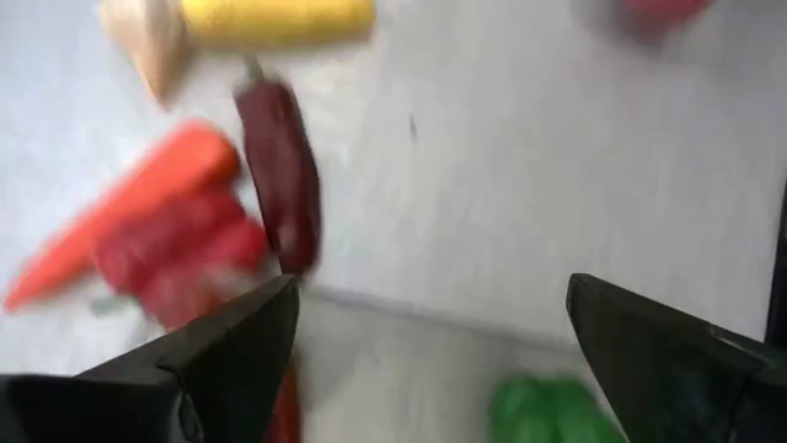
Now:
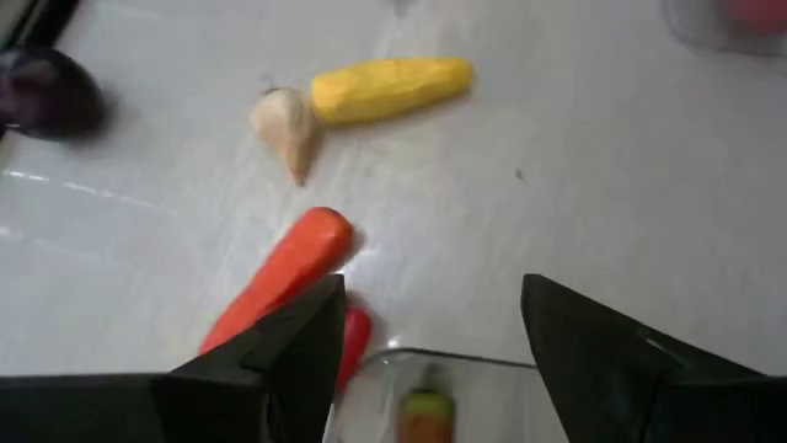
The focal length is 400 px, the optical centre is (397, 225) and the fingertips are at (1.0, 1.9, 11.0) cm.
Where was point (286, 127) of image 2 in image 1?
[143, 28]
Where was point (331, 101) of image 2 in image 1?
[204, 9]
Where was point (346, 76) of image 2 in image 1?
out of view
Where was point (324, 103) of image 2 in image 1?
[195, 10]
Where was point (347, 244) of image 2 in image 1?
[230, 168]
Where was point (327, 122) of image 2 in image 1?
[199, 35]
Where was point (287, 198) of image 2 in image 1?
[143, 116]
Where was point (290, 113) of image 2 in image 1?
[149, 11]
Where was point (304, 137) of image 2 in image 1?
[168, 47]
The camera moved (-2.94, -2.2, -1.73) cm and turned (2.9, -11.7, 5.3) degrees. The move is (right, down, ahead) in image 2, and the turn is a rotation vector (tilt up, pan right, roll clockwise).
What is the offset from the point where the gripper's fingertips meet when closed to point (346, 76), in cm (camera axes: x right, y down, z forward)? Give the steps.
Match in image 1: out of view, so can't triangulate
Estimated depth ≈ 28.4 cm
Right of the camera = (x − centre x) × depth / focal length = (346 − 397) × 28.4 / 400 = -3.6 cm
Down from the camera = (y − centre y) × depth / focal length = (76 − 225) × 28.4 / 400 = -10.6 cm
Offset = (right, down, depth) − fingertips = (-3.6, -10.6, 28.4) − (1.0, 1.9, 11.0) = (-4.6, -12.5, 17.4) cm
Between the fingers? no
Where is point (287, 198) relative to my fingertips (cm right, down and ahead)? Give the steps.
Match in image 1: (143, 116)
Lens distortion: small
Corrected for the turn = (143, 116) rotated by (-2.9, 11.7, -5.3) degrees = (241, 165)
Shift in x = 241 − 287 = -46 px
Pixels from centre = 241 − 397 = -156 px
Depth = (focal length × move right − pixels from centre × move ahead) / shift = (400 × (-2.94) − (-156) × (-1.73)) / (-46) = (-1176 − 269.88) / (-46) = -1445.88 / (-46) = 31.4 cm
Right of the camera = (x − centre x) × depth / focal length = (287 − 397) × 31.4 / 400 = -8.6 cm
Down from the camera = (y − centre y) × depth / focal length = (198 − 225) × 31.4 / 400 = -2.1 cm
Offset = (right, down, depth) − fingertips = (-8.6, -2.1, 31.4) − (1.0, 1.9, 11.0) = (-9.6, -4.0, 20.4) cm
Between the fingers? no
